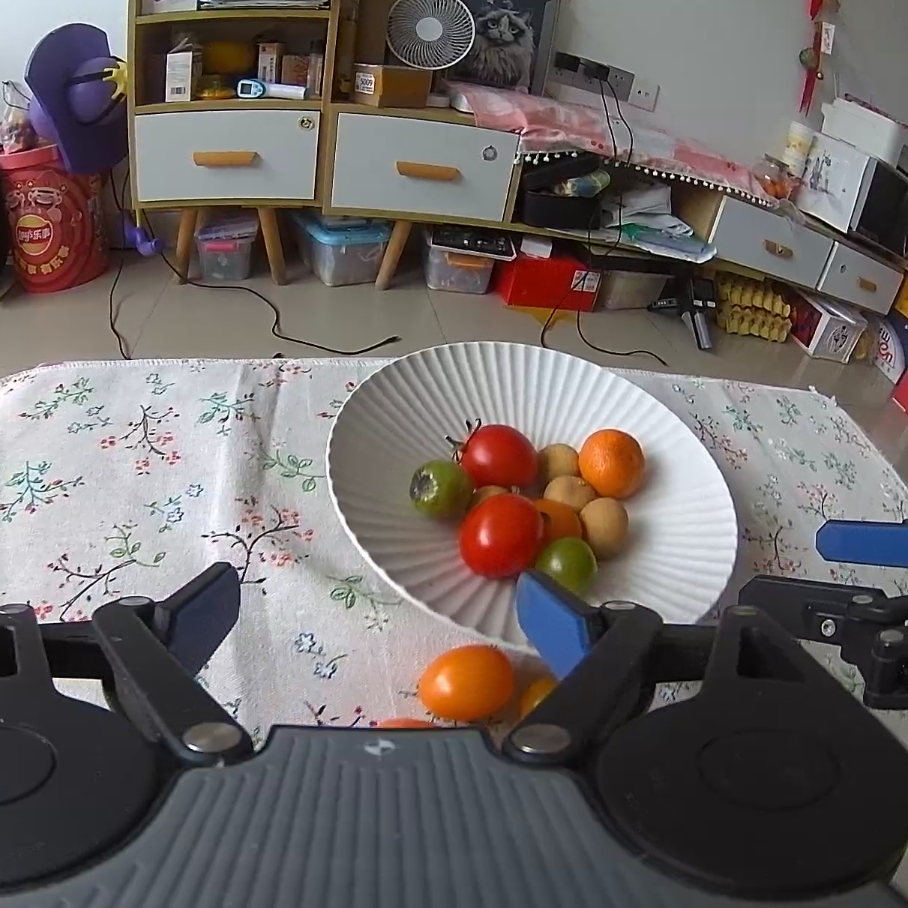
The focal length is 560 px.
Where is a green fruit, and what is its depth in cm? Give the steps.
Pixel: (442, 489)
Edge pixels: (430, 517), (452, 461)
Size in the image = √((452 - 430)² + (517 - 461)²) = 60 px
True size ≈ 2.7 cm
Depth = focal length · true size / size in the image = 560 · 2.7 / 60 = 25.2 cm
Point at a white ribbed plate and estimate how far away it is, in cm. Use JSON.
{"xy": [676, 564], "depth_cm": 23.7}
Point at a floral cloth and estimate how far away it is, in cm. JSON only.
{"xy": [97, 483], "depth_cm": 28.2}
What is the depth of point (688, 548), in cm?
24.3
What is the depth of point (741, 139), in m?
1.170
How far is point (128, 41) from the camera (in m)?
0.764
